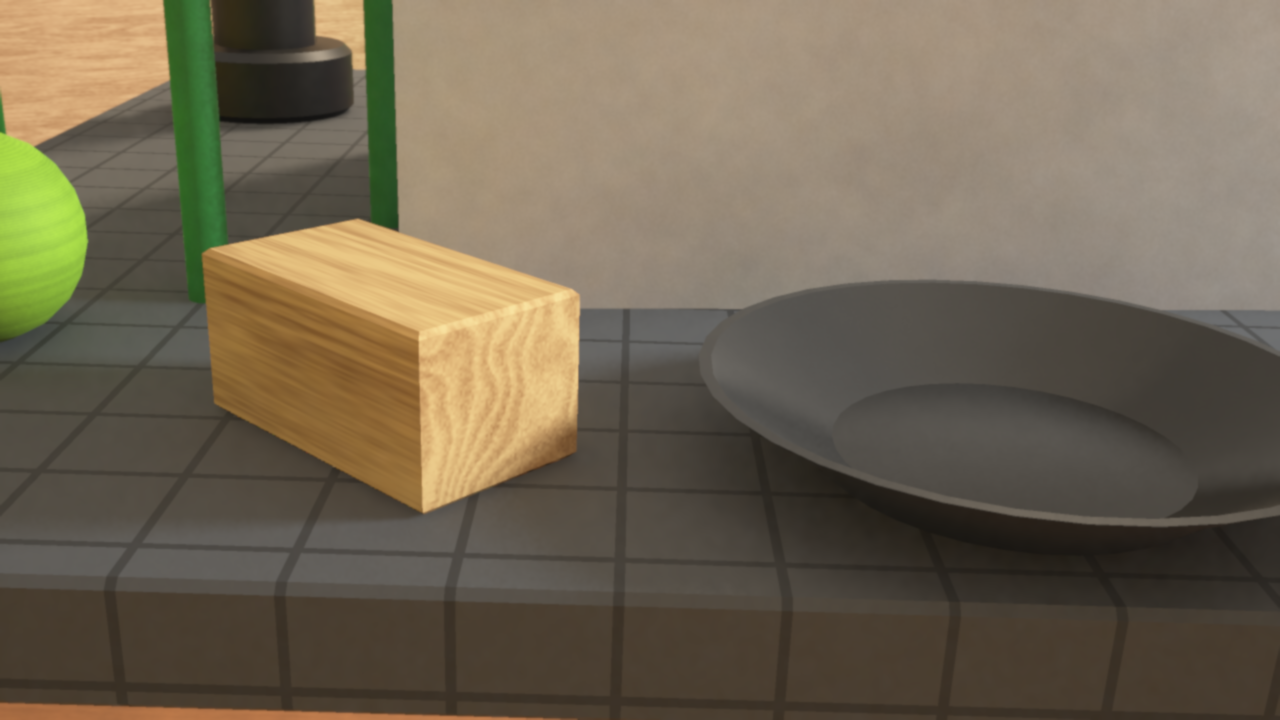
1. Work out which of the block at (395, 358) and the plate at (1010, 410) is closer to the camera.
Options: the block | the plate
the block
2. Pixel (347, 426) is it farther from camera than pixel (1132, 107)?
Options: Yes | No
No
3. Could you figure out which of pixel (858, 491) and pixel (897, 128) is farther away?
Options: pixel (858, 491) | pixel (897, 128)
pixel (897, 128)
